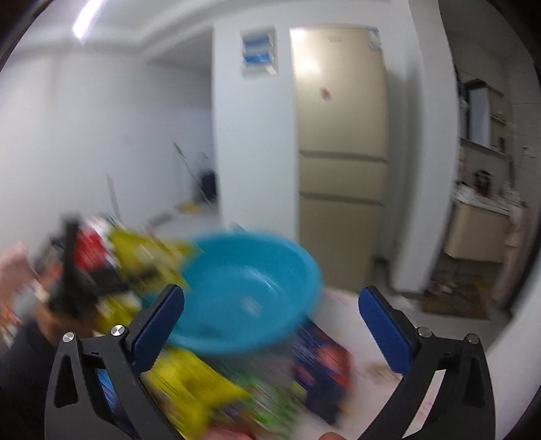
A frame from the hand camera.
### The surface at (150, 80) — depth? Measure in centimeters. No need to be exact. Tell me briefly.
About 206 centimeters.

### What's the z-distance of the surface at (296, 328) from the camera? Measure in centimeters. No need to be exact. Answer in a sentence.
That's 26 centimeters.

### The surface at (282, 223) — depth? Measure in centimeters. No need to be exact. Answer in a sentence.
It's 197 centimeters away.

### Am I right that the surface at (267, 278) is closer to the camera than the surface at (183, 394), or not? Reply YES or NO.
NO.

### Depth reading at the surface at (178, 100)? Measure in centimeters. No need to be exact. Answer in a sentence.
It's about 263 centimeters away.

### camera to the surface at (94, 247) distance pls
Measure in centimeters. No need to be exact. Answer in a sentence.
The camera is 37 centimeters from the surface at (94, 247).

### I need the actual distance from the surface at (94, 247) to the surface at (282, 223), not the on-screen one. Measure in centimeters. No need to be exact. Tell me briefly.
~169 centimeters

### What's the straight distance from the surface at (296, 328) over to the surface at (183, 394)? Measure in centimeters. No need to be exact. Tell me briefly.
About 17 centimeters.

